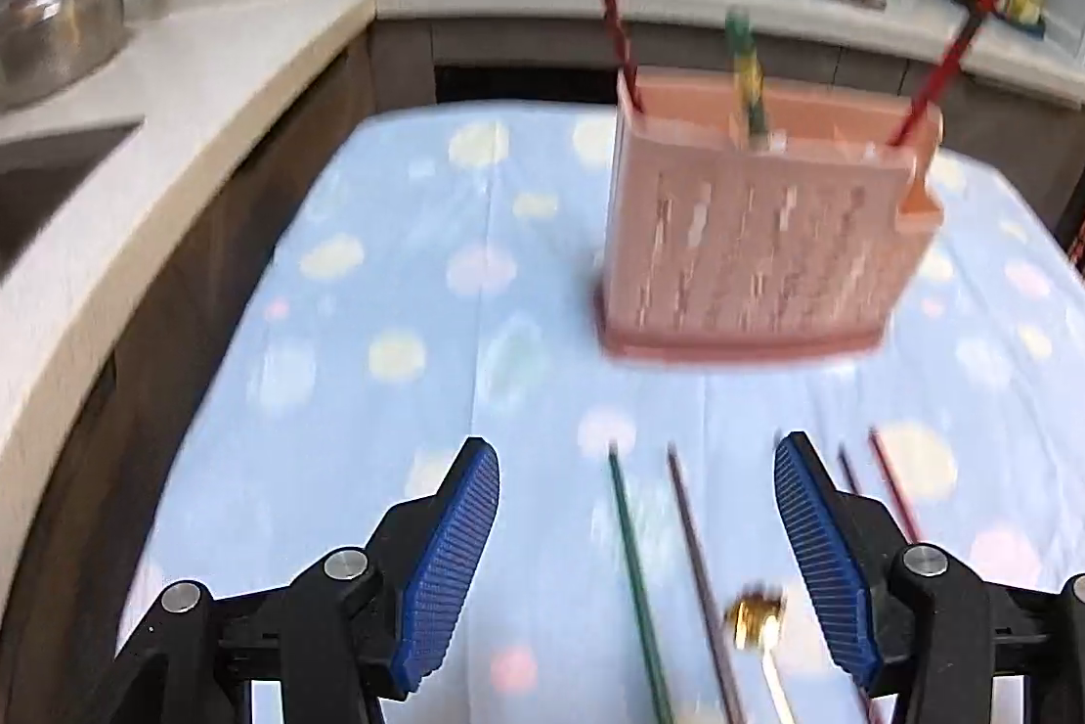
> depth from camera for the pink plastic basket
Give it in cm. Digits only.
28.7
